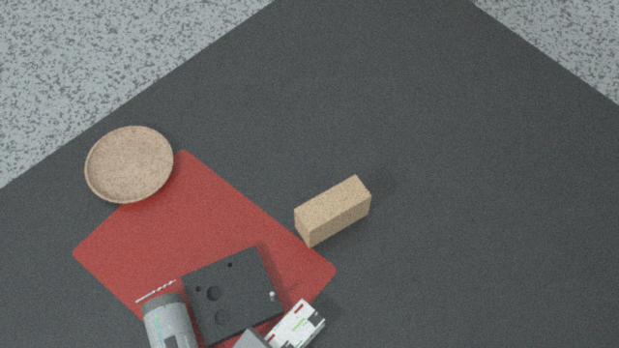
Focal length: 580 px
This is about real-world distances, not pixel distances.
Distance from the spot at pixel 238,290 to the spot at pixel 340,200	7.7 inches
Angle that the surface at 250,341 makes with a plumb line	62 degrees
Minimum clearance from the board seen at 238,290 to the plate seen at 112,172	5.6 inches
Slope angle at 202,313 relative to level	0 degrees
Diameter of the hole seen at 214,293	0.9 inches
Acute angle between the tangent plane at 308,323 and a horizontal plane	0 degrees
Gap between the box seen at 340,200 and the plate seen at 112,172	8.4 inches
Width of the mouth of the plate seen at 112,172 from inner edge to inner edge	5.2 inches
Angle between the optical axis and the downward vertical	27 degrees
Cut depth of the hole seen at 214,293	0.4 inches
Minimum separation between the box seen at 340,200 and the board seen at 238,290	2.7 inches
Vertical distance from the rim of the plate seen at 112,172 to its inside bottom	0.5 inches
